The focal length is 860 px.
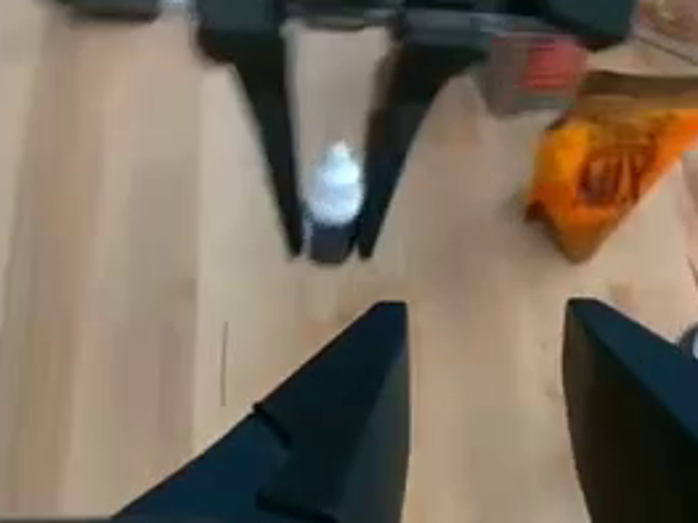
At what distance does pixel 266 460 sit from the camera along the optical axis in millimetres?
69

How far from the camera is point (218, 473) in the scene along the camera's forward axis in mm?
67

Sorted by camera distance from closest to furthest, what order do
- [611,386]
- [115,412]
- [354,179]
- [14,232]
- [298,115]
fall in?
[611,386]
[354,179]
[115,412]
[14,232]
[298,115]

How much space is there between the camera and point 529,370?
0.36 meters

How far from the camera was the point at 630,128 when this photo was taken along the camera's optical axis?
327 millimetres

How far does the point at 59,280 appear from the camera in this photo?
1.181 ft

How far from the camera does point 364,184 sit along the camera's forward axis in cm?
28.5

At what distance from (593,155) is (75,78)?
0.787 feet

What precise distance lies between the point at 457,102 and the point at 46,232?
0.20 metres

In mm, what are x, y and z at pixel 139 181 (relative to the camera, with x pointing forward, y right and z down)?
(385, -91, -35)

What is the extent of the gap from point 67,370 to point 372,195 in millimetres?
142

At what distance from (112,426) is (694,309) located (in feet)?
0.81

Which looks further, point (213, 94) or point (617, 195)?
point (213, 94)

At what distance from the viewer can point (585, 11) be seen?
261mm

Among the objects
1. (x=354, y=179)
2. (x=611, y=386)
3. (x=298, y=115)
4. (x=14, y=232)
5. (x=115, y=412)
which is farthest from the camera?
(x=298, y=115)

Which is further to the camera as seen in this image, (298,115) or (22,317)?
(298,115)

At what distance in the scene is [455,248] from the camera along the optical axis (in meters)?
0.38

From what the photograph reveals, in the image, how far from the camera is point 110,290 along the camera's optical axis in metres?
0.36

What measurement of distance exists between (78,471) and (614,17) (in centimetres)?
24.2

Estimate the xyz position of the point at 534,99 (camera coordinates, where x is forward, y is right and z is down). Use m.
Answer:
(0.412, 0.091, -0.079)

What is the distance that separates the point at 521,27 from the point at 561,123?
0.05 meters

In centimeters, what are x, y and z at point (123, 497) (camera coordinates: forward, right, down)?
(32.0, -7.9, 8.3)

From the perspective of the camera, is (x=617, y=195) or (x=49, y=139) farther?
(x=49, y=139)
